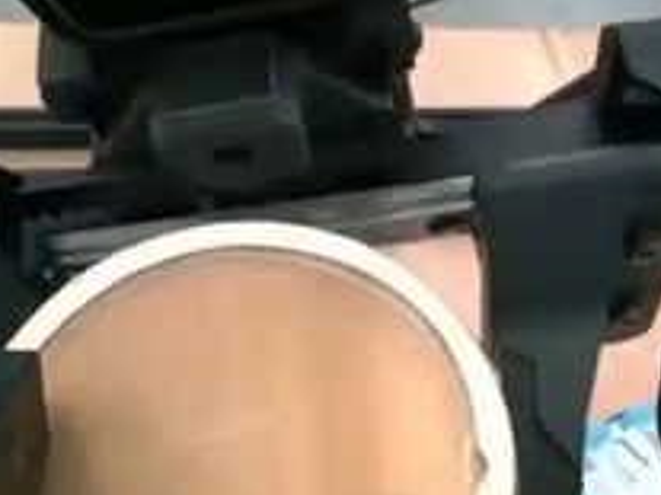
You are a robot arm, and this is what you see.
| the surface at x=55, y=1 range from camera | 15 cm |
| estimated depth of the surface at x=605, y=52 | 16 cm |
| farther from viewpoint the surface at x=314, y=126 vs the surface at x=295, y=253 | the surface at x=314, y=126 |
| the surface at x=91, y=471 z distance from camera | 11 cm |
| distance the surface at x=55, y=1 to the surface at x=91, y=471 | 7 cm |
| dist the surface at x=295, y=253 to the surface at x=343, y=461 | 2 cm |
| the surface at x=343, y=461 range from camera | 11 cm |
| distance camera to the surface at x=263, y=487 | 11 cm |
